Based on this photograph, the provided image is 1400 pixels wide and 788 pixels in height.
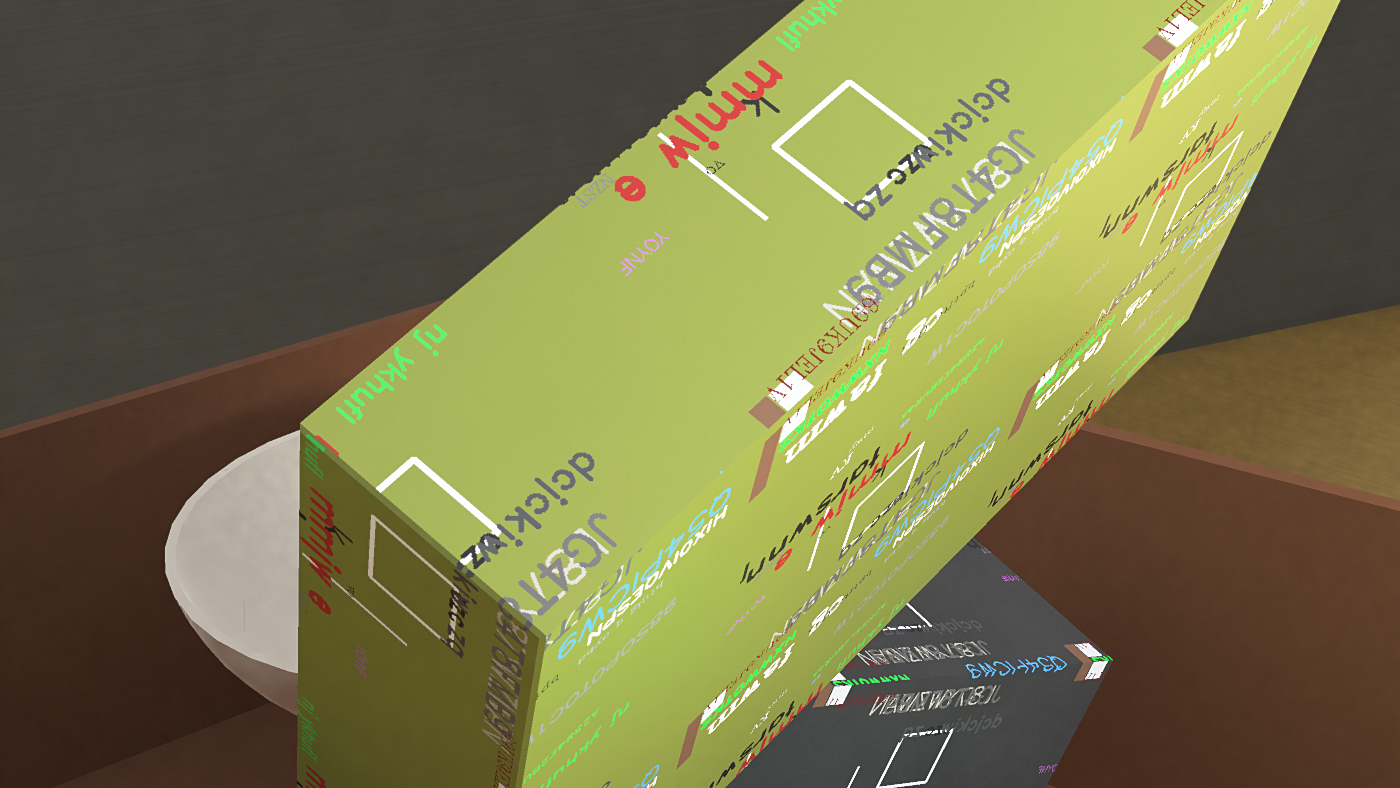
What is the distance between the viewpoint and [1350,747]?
0.81 meters

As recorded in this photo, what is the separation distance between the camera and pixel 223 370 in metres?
0.94

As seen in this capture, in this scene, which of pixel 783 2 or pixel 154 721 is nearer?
pixel 154 721

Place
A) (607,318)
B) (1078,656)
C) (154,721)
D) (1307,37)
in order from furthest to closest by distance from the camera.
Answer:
(154,721) > (1078,656) > (1307,37) > (607,318)

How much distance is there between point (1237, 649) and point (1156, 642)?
0.03 m

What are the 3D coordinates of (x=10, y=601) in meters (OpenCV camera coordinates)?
(-0.211, 0.063, 0.904)

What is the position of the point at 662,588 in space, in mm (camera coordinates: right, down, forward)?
(-6, 33, 503)

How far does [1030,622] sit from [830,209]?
0.31m

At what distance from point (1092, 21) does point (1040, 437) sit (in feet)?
0.53

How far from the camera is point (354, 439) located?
1.575 ft

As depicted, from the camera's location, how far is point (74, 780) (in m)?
0.93

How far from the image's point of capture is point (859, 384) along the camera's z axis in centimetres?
51.9

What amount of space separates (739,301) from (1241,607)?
0.36m

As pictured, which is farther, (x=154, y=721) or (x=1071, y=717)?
(x=154, y=721)

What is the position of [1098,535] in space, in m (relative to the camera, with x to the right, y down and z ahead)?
(0.116, 0.041, 0.858)

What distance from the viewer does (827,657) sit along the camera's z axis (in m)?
0.66

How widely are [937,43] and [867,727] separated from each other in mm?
252

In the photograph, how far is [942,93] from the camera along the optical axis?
532 mm

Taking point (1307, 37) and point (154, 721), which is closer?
point (1307, 37)

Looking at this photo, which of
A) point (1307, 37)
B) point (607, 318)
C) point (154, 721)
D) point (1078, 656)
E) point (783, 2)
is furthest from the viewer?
point (783, 2)

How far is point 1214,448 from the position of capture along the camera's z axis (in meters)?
3.37

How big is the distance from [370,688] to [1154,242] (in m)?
0.21

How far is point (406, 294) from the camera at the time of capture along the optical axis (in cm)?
322.2
